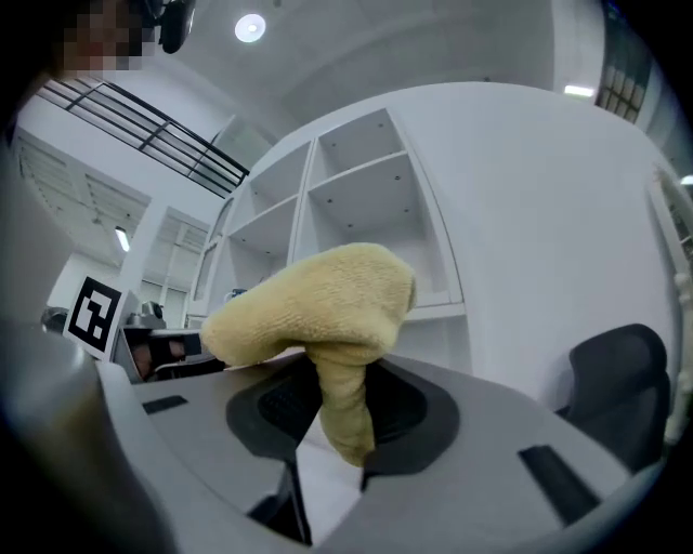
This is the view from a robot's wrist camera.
How far back from the lens is the point at column 239, row 141?
a. 234.5 centimetres
b. 119.2 centimetres
a. 234.5 centimetres
How far back from the lens is the point at column 277, row 254?
a. 146.8 centimetres
b. 72.2 centimetres
b. 72.2 centimetres
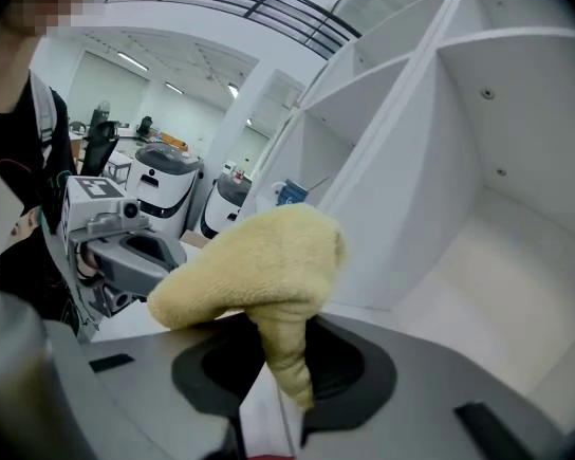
How far back from the lens is the point at column 175, row 322?
a. 3.0 centimetres
b. 6.1 centimetres
b. 6.1 centimetres
How far back from the lens is the point at column 335, row 146?
a. 29.4 centimetres
b. 48.4 centimetres
b. 48.4 centimetres
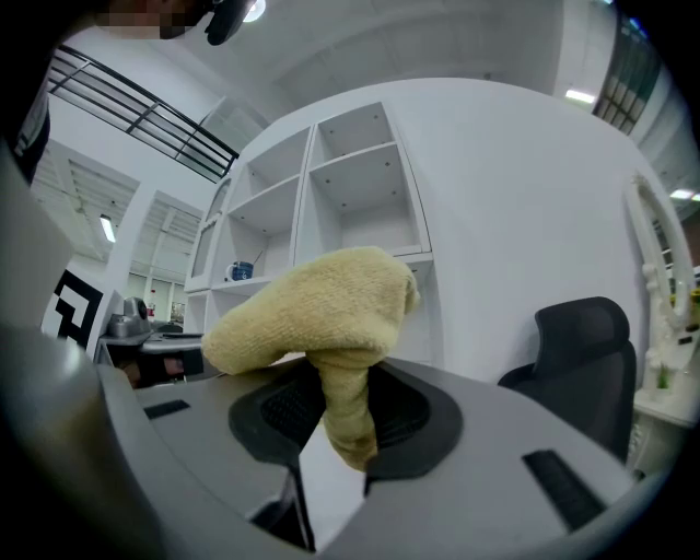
How far back from the lens is the point at column 248, row 246?
a. 66.3 centimetres
b. 134.2 centimetres
a. 66.3 centimetres
How far back from the lens is the point at column 365, row 201?
a. 14.8 centimetres
b. 36.1 centimetres
c. 23.1 centimetres
d. 56.3 centimetres
d. 56.3 centimetres
